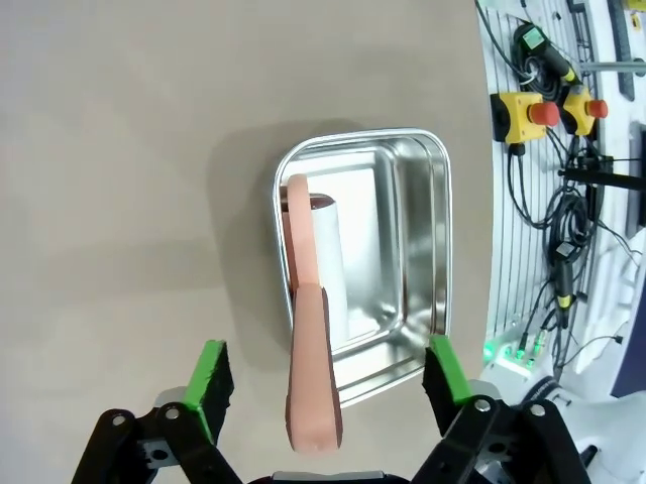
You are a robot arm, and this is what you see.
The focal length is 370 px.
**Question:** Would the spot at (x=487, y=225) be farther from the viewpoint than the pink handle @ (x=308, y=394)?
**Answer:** yes

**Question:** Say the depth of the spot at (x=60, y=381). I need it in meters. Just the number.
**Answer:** 0.208

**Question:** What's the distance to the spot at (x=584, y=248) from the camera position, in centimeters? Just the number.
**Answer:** 70.6

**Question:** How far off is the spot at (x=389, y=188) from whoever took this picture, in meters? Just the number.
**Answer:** 0.285

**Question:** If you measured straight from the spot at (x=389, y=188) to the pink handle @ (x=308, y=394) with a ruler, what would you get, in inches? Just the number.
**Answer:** 8.0

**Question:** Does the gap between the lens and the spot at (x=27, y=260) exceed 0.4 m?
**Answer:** no

